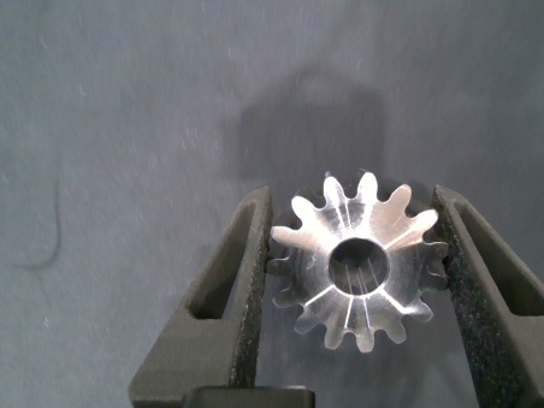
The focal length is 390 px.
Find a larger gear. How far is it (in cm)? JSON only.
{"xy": [361, 259], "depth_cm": 11.3}
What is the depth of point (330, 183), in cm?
10.1
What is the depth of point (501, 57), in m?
0.142
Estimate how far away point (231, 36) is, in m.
0.139
